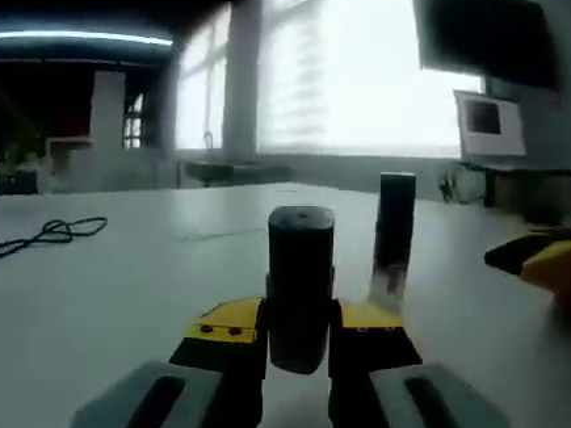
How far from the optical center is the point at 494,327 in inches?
6.82

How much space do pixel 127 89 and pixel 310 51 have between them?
379.9 cm

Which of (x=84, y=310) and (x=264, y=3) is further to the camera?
(x=264, y=3)

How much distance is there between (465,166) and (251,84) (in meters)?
1.95

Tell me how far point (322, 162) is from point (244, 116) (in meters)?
0.99

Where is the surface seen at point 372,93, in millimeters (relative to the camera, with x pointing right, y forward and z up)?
(474, 1353, 639)

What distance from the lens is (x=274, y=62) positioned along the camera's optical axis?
6.356 feet

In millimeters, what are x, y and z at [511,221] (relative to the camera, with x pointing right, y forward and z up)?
(564, 528, -40)

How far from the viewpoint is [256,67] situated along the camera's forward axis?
6.932 ft

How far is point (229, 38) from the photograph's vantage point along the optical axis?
242.1 cm

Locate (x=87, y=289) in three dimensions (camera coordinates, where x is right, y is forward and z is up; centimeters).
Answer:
(-20.0, 22.4, -8.4)

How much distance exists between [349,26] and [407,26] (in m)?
0.41

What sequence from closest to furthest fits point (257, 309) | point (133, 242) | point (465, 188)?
point (257, 309), point (133, 242), point (465, 188)

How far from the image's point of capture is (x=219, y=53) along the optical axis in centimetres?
258.0

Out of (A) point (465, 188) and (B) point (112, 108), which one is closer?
(A) point (465, 188)

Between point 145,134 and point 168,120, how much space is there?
827mm

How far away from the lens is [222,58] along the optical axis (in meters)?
2.54

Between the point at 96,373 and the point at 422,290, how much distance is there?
296 mm

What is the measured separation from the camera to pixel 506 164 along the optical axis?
2.442 ft

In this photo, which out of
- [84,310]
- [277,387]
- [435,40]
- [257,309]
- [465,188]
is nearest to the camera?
[257,309]

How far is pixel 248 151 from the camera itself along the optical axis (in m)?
2.32

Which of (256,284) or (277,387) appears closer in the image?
(277,387)

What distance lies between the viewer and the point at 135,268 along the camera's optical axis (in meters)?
0.30
